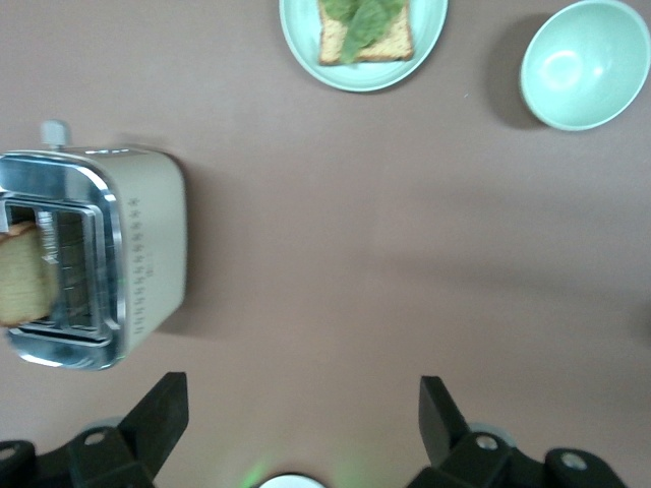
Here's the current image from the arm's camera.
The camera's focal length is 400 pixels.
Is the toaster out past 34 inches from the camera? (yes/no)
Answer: no
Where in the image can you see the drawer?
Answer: I can't find the drawer in this picture.
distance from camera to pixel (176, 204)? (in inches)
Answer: 21.0 inches
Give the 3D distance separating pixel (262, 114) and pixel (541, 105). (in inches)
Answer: 14.0 inches
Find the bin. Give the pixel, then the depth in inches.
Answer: I can't find the bin in this picture.
